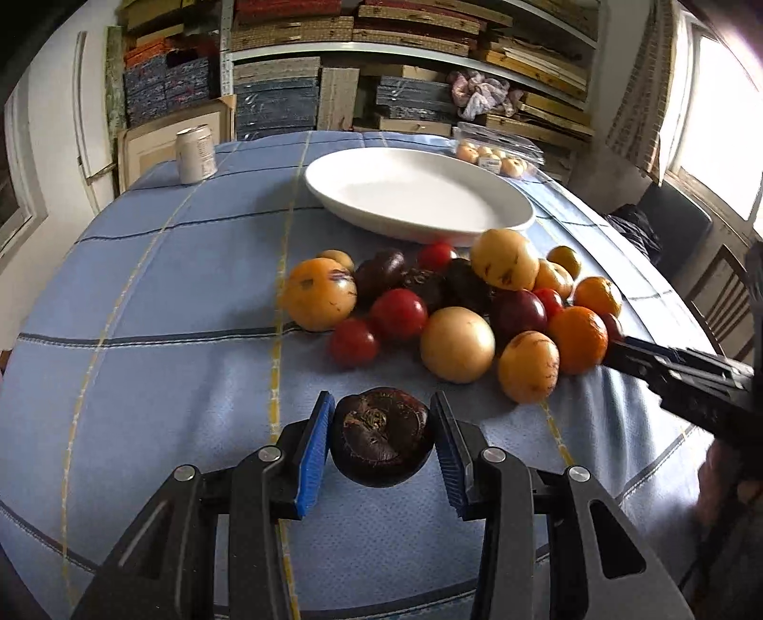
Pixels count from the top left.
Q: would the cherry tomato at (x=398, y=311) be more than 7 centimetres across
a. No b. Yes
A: a
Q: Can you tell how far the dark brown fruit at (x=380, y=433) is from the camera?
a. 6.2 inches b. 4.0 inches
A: b
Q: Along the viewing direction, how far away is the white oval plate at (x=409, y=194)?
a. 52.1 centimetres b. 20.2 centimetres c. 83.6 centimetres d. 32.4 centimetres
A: d
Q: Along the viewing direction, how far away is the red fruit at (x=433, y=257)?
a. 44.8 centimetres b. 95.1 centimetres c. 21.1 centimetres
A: c
